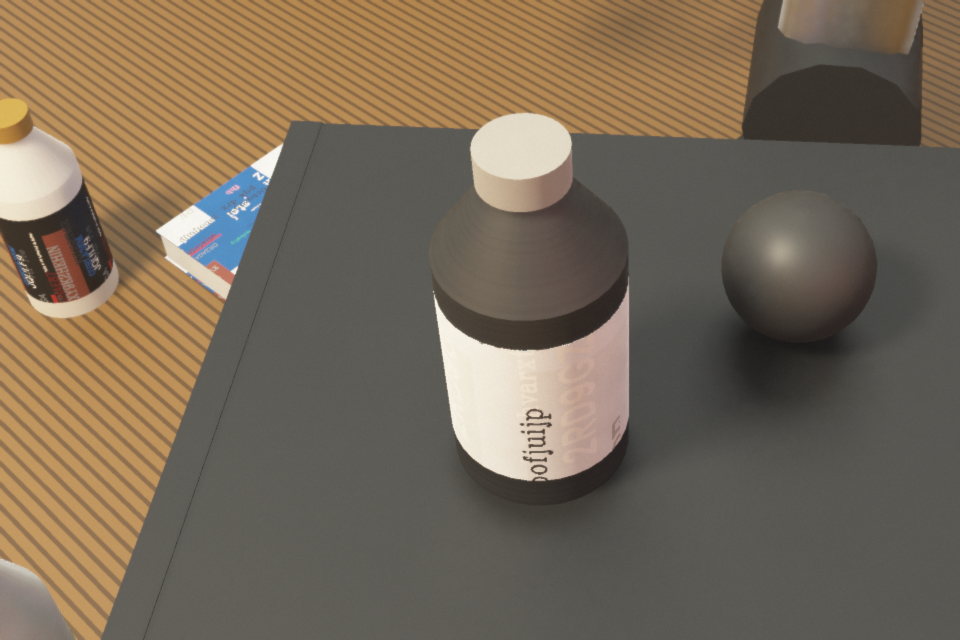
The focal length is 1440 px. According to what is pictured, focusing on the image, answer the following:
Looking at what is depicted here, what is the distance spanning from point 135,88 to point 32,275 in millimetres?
258

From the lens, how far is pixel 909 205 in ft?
1.950

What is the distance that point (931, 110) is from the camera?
108.4 centimetres

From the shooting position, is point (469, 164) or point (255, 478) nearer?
point (255, 478)

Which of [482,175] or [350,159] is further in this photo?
[350,159]

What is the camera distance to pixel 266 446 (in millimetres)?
534

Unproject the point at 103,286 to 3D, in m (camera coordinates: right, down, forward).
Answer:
(-0.263, -0.023, 1.005)

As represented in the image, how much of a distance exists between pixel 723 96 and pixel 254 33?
40.0cm

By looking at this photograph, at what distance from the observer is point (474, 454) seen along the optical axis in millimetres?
501

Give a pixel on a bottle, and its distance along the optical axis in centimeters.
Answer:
[533, 318], 43.6 centimeters

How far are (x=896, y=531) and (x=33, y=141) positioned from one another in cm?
63.7

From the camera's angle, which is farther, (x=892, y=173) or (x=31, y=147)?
(x=31, y=147)

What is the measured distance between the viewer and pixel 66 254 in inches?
38.02

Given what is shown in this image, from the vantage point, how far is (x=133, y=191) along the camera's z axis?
1.091m

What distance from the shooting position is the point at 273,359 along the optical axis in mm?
563

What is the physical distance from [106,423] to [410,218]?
1.325ft

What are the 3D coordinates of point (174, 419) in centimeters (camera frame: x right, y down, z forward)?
(-19.9, 6.5, 93.5)

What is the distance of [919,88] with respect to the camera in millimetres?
890
